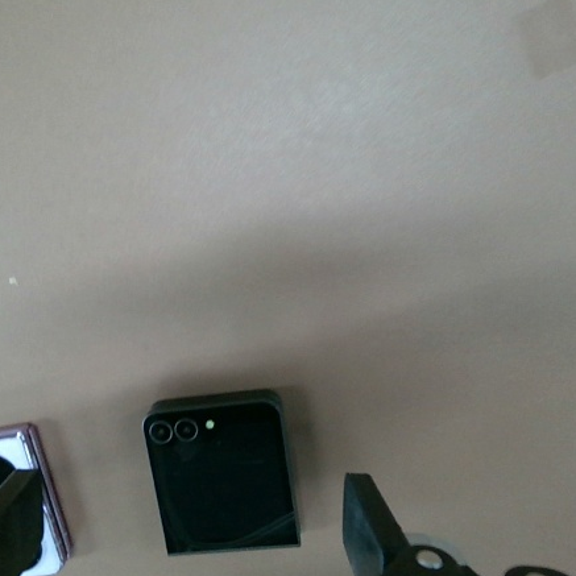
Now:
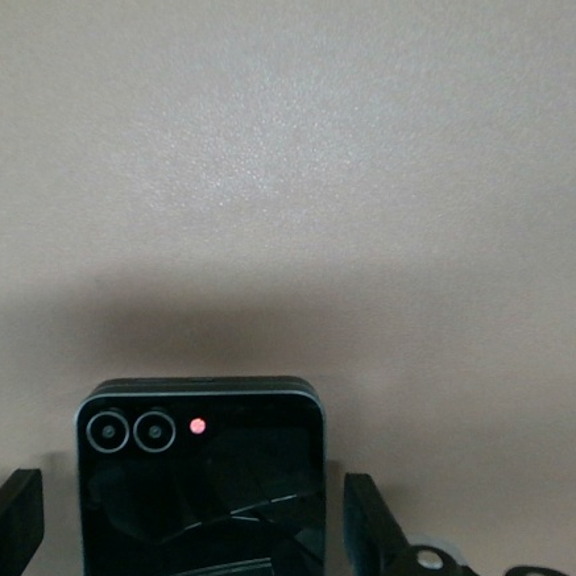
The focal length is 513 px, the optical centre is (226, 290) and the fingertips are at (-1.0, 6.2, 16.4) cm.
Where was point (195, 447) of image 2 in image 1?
[210, 436]
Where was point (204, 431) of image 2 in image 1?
[214, 427]
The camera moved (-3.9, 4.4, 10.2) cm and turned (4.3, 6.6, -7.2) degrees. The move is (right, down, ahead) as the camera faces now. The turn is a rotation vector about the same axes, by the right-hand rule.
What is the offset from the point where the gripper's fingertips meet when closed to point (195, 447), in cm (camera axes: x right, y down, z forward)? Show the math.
Match in image 1: (210, 436)
Lens distortion: small
Corrected for the turn = (210, 436) rotated by (-4.3, -6.6, 7.2) degrees = (128, 474)
Parallax in x = 128 - 195 = -67 px
Pixels from centre = 128 - 226 = -98 px
Depth = (focal length × move right - pixels from centre × move ahead) / parallax = (513 × (-3.9) - (-98) × 10.2) / (-67) = (-2000.7 - (-999.6)) / (-67) = -1001.1 / (-67) = 14.9 cm
Right of the camera = (x - centre x) × depth / focal length = (195 - 226) × 14.9 / 513 = -0.9 cm
Down from the camera = (y - centre y) × depth / focal length = (447 - 290) × 14.9 / 513 = 4.6 cm
From the fingertips = (right, down, depth) - fingertips = (-0.9, 4.6, 14.9) - (-1.0, 6.2, 16.4) = (0.1, -1.6, -1.5) cm
Between the fingers? maybe
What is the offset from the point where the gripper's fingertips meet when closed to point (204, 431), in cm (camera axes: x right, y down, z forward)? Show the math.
Match in image 1: (214, 427)
Lens distortion: small
Corrected for the turn = (214, 427) rotated by (-4.3, -6.6, 7.2) degrees = (133, 464)
Parallax in x = 133 - 204 = -71 px
Pixels from centre = 133 - 226 = -93 px
Depth = (focal length × move right - pixels from centre × move ahead) / parallax = (513 × (-3.9) - (-93) × 10.2) / (-71) = (-2000.7 - (-948.6)) / (-71) = -1052.1 / (-71) = 14.8 cm
Right of the camera = (x - centre x) × depth / focal length = (204 - 226) × 14.8 / 513 = -0.6 cm
Down from the camera = (y - centre y) × depth / focal length = (431 - 290) × 14.8 / 513 = 4.1 cm
From the fingertips = (right, down, depth) - fingertips = (-0.6, 4.1, 14.8) - (-1.0, 6.2, 16.4) = (0.4, -2.1, -1.6) cm
Between the fingers? no
